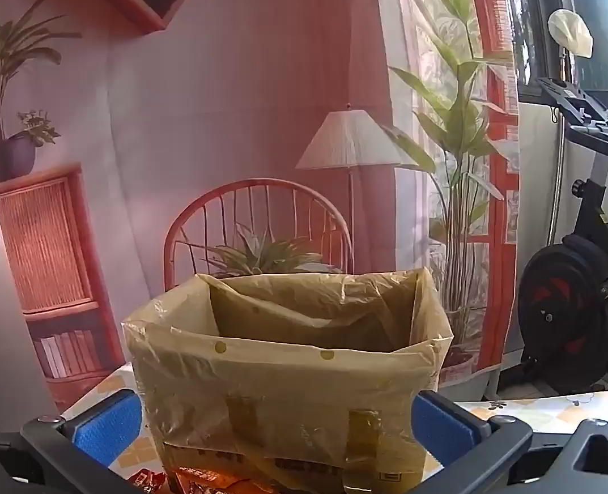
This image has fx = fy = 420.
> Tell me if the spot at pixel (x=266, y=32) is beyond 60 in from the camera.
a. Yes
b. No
b
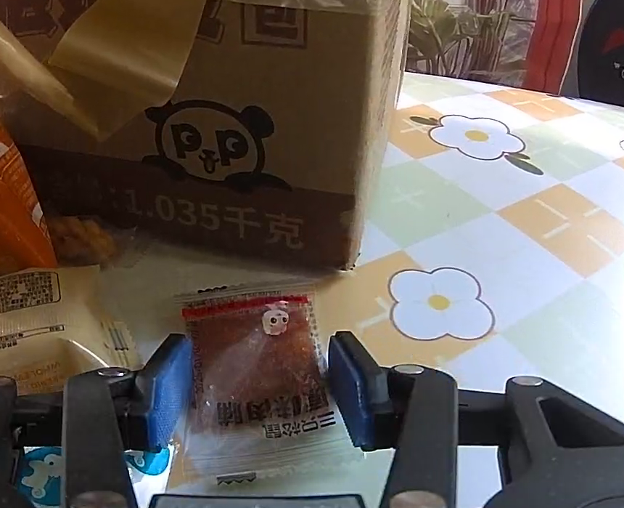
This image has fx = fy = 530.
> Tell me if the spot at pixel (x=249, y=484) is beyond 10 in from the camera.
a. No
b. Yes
a
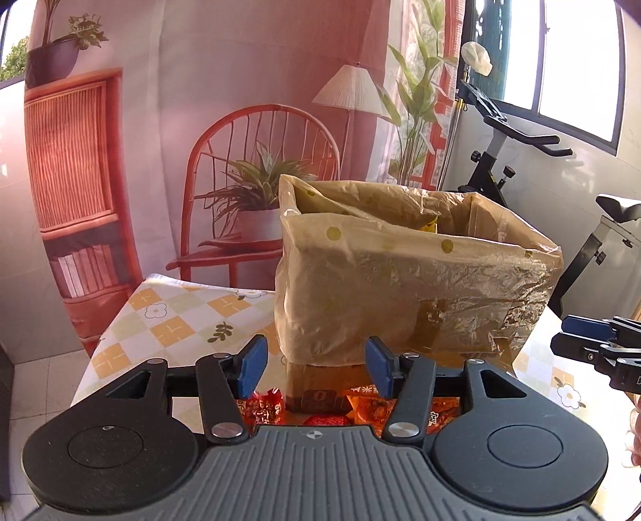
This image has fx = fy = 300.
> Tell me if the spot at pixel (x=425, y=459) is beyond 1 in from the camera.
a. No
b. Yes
b
